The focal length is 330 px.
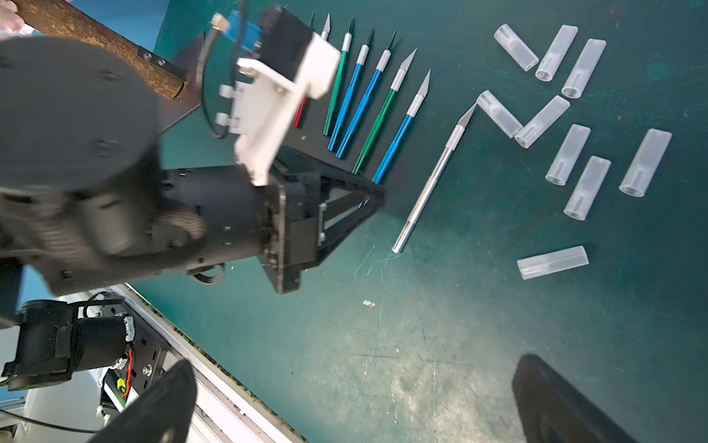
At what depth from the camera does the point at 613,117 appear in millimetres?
223

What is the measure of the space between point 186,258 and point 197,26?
1.836 feet

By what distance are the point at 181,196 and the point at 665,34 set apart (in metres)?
0.320

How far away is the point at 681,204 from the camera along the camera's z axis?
20.0cm

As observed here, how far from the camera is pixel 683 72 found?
207 mm

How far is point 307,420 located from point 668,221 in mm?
308

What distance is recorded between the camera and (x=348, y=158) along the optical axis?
0.337 meters

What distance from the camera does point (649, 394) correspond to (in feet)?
0.646

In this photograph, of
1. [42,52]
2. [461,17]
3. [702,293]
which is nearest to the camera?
[42,52]

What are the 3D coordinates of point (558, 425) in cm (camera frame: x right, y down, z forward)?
(4.9, 4.5, 8.3)

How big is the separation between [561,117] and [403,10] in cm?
19.1

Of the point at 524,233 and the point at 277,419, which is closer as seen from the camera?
the point at 524,233

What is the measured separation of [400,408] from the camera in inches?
10.61

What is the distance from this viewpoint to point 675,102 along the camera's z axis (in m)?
0.207

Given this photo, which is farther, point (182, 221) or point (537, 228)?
point (537, 228)

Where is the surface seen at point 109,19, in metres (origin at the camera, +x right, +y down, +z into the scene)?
(-0.479, -0.369, 0.603)

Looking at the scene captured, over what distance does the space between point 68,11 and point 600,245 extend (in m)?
0.627

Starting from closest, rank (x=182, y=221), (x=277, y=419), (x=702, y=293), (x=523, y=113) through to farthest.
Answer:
(x=182, y=221)
(x=702, y=293)
(x=523, y=113)
(x=277, y=419)

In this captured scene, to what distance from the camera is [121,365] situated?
0.466 metres

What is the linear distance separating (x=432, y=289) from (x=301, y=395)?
16.0cm

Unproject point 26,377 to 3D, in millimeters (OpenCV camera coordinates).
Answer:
(-371, 163, 377)

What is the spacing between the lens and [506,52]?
0.268 m

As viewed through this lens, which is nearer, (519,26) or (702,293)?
(702,293)
